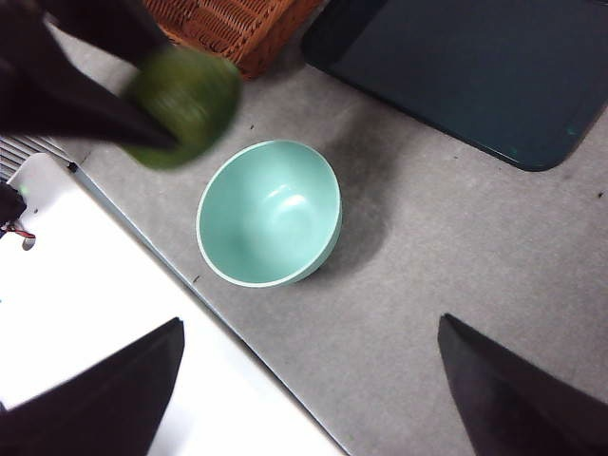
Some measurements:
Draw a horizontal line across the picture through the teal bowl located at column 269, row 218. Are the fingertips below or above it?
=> The fingertips appear below the teal bowl located at column 269, row 218 in the picture.
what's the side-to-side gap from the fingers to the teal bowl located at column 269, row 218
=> Probably 0.038 meters to the left.
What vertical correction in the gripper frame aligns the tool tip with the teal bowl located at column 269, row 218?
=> Move the gripper 0.060 meters down.
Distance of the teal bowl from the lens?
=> Its depth is about 0.383 meters.
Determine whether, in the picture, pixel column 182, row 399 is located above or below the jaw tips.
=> In the picture, pixel column 182, row 399 is below the jaw tips.
